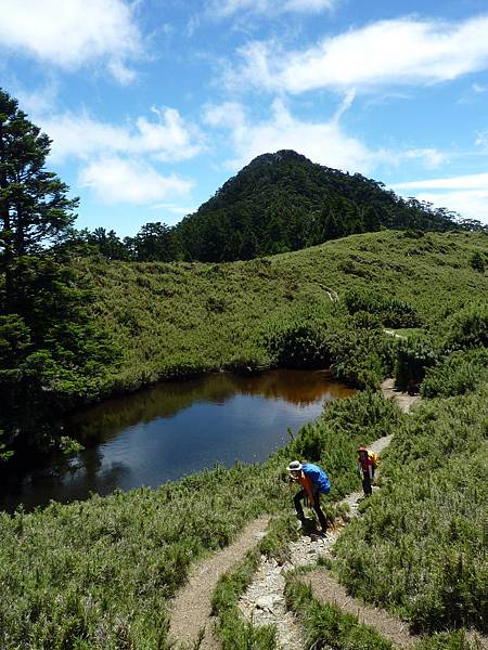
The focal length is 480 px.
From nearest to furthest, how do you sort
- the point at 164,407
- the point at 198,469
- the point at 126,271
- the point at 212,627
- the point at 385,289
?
the point at 212,627
the point at 198,469
the point at 164,407
the point at 126,271
the point at 385,289

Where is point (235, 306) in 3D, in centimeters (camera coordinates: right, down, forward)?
(-82, -192, 4828)

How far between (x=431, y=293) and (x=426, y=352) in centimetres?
3764

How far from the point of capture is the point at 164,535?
37.2 feet

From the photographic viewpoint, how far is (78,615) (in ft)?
24.9

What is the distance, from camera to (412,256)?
77.8 m

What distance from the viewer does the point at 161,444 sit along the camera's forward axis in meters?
22.9

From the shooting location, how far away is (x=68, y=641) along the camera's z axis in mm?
7164

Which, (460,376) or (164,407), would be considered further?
(164,407)

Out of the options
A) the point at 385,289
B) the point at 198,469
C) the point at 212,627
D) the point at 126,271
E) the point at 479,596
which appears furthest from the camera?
the point at 385,289

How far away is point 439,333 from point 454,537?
24.3m

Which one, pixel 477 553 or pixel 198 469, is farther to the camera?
pixel 198 469

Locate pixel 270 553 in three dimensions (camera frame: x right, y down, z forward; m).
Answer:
(0.60, 5.15, 10.76)

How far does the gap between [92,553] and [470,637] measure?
23.6 feet

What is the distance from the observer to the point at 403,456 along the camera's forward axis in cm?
1538

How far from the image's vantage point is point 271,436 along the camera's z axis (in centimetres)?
2328

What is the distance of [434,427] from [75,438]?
1725 cm

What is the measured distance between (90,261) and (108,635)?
4422 cm

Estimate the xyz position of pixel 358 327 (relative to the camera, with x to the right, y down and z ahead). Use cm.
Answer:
(975, 23, 4062)

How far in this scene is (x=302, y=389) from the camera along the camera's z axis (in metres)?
32.4

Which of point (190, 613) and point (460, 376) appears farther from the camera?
point (460, 376)

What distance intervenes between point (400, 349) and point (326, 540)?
64.7 ft

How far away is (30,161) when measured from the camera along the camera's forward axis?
2122cm
